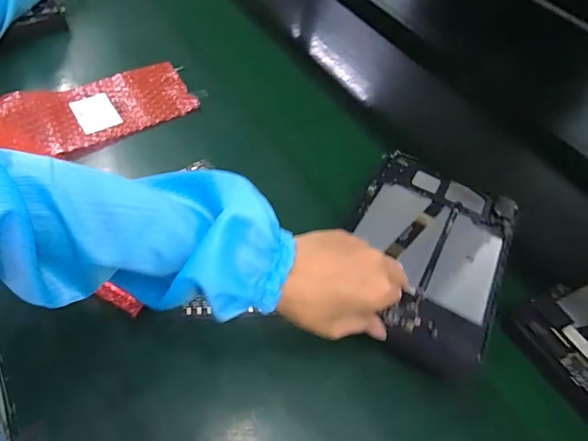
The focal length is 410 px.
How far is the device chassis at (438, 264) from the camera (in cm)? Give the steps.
Edges: (463, 185), (393, 351)
True size: about 17.7 cm
Apparent size = sqrt((463 - 393)^2 + (351 - 185)^2) = 180 px
Distance from the camera = focal length * true size / apparent size = 410 * 17.7 / 180 = 40.3 cm
